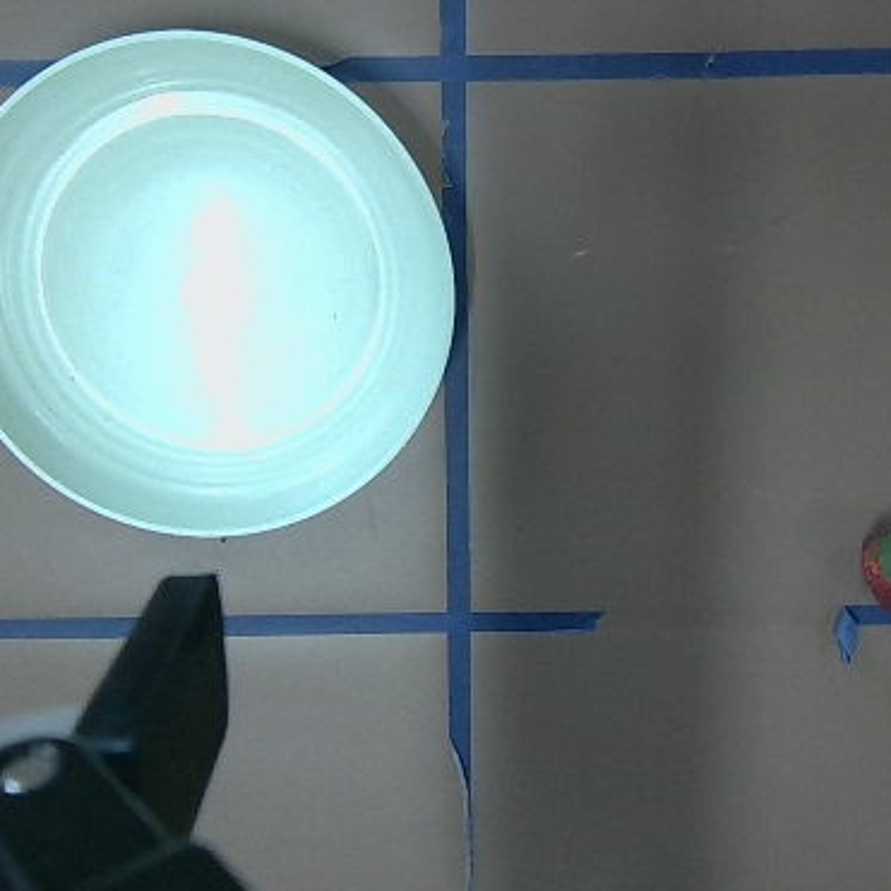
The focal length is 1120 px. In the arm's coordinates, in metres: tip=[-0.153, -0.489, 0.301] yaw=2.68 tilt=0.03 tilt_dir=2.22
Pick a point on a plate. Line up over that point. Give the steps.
Plate: pixel (195, 270)
Where the gripper would land: (504, 261)
Gap right in the image ≈ -0.124 m
Gap up in the image ≈ 0.000 m
Image right, in the arm's axes = (cos(yaw), sin(yaw)) = (cos(2.68), sin(2.68)) = (-0.895, 0.445)
Image up, in the arm's axes = (-sin(yaw), cos(yaw)) = (-0.445, -0.895)
Move = gap right * image right + gap up * image up = -0.124 * (-0.895, 0.445) + 0.000 * (-0.445, -0.895) = (0.111, -0.055) m
New position = tip + move = (-0.153, -0.489) + (0.111, -0.055) = (-0.042, -0.544) m
Length of the move = sqrt(0.111^2 + (-0.055)^2) = 0.124 m
Lined up already (within 0.02 m)? 0.124 >= 0.02, so no
